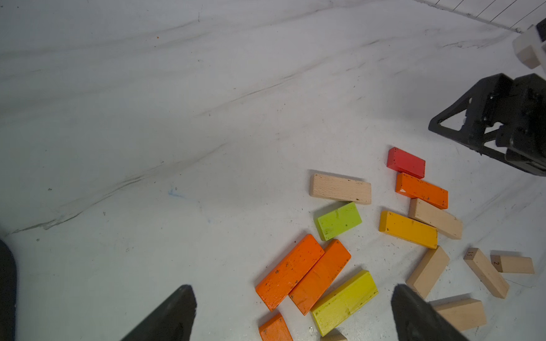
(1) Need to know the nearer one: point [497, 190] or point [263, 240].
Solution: point [263, 240]
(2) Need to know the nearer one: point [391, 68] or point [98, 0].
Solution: point [98, 0]
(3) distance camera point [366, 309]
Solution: about 26.3 cm
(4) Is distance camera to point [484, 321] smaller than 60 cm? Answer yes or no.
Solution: yes
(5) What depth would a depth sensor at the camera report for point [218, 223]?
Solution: about 25.4 cm
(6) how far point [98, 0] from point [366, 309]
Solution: about 51.1 cm
